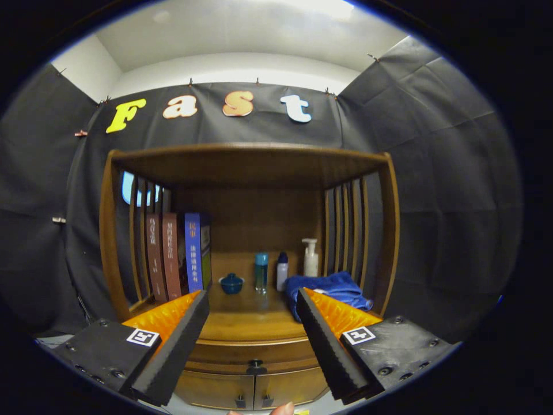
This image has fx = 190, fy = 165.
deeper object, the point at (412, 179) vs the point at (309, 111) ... The point at (309, 111).
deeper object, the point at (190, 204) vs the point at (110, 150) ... The point at (110, 150).
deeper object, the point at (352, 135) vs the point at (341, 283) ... The point at (352, 135).
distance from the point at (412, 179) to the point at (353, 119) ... 0.67 m.
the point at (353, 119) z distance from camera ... 1.11 m.
